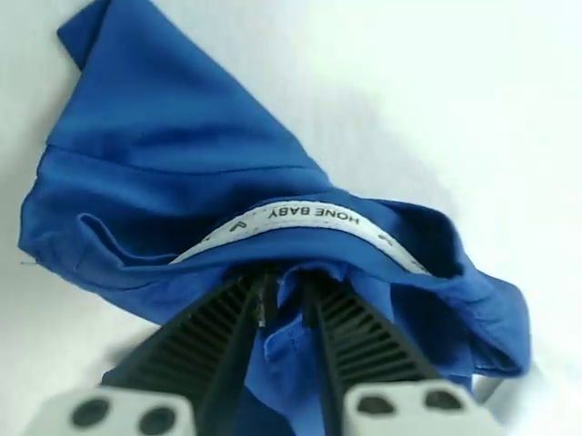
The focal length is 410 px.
- Please compute the straight-line distance between the blue shirt at (182, 154) and the narrow white tape at (300, 218).
- 5.2 centimetres
- i need the depth for the blue shirt at (182, 154)
- 14.7 centimetres
- Less than 20 centimetres between the lens and the narrow white tape at (300, 218)?
- yes
- the depth at the spot at (464, 222)?
- 18.0 centimetres
